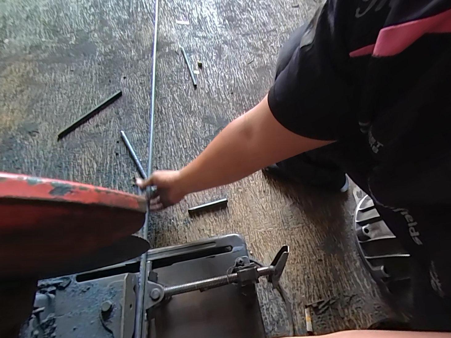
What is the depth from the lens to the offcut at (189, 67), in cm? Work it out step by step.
Opposite edges: (180, 45), (196, 88)
Physical size parallel to the image plane: about 18.7 cm
Size in pixels = sqrt((196 - 180)^2 + (88 - 45)^2) = 46 px
Focal length: about 210 px
Distance from the camera = focal length * physical size / size in pixels = 210 * 18.7 / 46 = 85.4 cm
